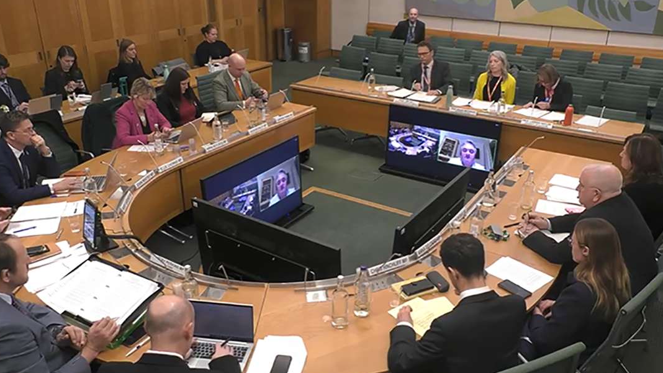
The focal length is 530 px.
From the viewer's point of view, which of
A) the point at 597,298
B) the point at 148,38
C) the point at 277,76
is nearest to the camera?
the point at 597,298

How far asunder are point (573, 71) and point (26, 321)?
7982mm

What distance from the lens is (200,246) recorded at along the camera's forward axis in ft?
10.9

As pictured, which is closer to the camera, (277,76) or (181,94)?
(181,94)

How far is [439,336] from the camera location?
2.20 m

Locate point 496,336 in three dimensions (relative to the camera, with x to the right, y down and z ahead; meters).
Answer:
(0.69, 0.63, 2.21)

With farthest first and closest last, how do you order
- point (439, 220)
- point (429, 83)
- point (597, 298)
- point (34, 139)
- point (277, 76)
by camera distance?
point (277, 76) → point (429, 83) → point (34, 139) → point (439, 220) → point (597, 298)

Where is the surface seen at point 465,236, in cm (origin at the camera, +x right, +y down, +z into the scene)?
(62, 23, 244)

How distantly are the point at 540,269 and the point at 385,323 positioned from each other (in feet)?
3.61

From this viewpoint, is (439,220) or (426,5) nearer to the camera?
(439,220)

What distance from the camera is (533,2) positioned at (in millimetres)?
9764

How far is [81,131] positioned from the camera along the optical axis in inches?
227

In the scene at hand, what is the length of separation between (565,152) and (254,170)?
3.23 metres

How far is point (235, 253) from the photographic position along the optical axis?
10.1 feet

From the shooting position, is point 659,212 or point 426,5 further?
point 426,5

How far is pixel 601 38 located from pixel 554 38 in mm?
810

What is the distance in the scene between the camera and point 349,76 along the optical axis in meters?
7.59

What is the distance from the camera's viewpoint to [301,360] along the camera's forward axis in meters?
2.36

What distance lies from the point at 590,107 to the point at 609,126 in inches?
25.5

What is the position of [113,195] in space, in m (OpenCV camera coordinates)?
(-1.63, 0.07, 3.93)

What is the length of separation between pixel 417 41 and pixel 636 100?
428 centimetres

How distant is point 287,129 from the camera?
580 centimetres

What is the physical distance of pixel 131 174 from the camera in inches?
169
